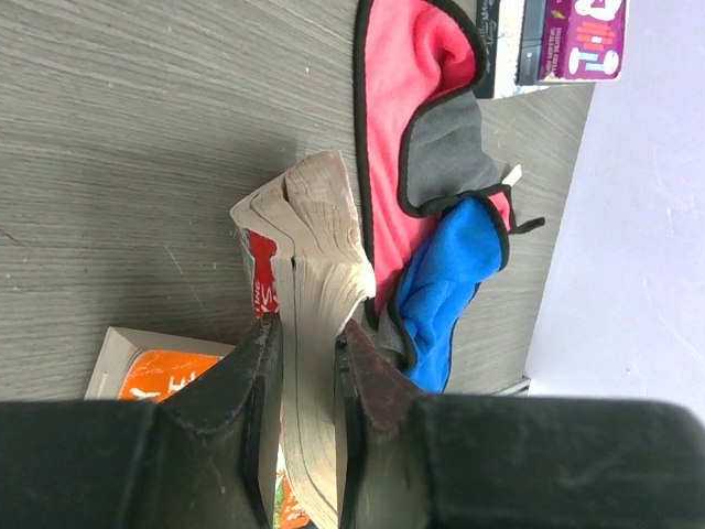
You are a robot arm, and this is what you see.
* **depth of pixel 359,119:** 34.5 centimeters.
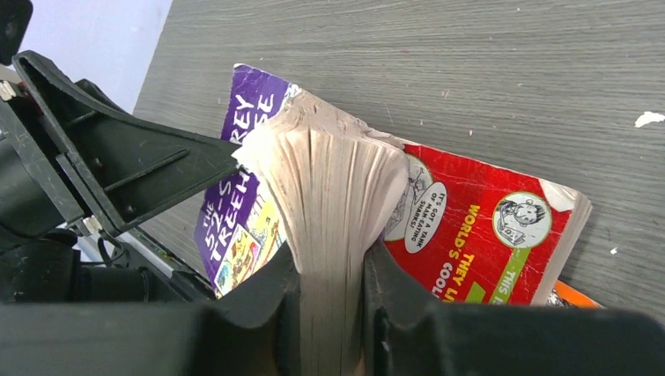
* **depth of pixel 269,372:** 6.5 centimeters.
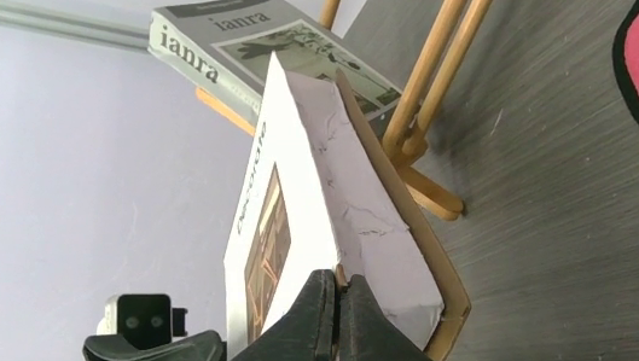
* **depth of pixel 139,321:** 37.6 centimeters.
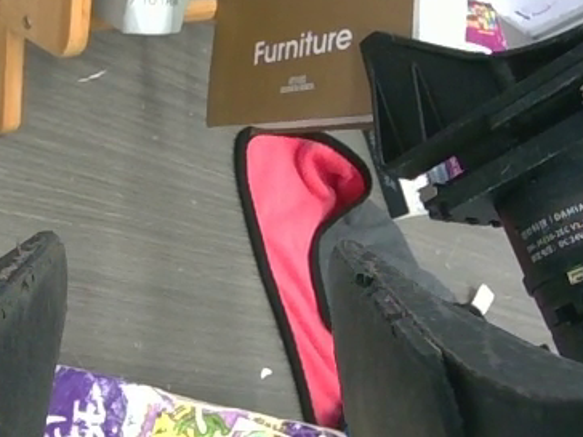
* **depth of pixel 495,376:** 7.8 centimeters.
